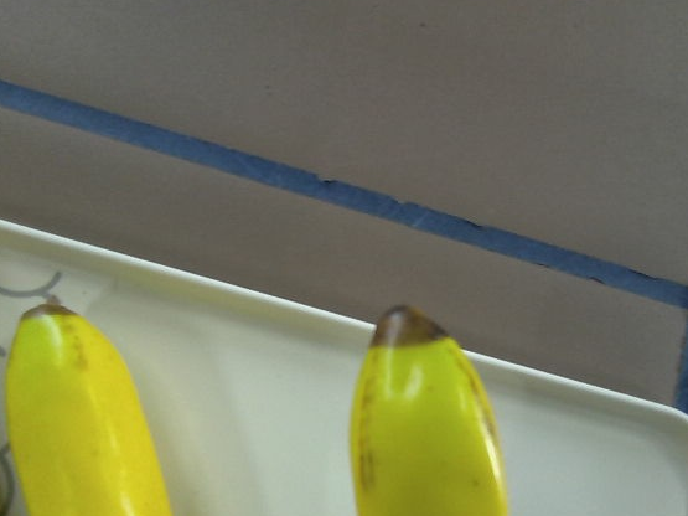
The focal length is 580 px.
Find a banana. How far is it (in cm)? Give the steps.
Position in the image: (425, 452)
Opposite edges: (351, 458), (498, 444)
Size in the image = sqrt((498 - 351)**2 + (458 - 444)**2) = 148 px
Actual size ~ 3.4 cm
Distance from the camera = focal length * actual size / size in the image = 580 * 3.4 / 148 = 13.3 cm
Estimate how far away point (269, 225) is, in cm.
22.4
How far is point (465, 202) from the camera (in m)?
0.235
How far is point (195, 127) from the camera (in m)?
0.225
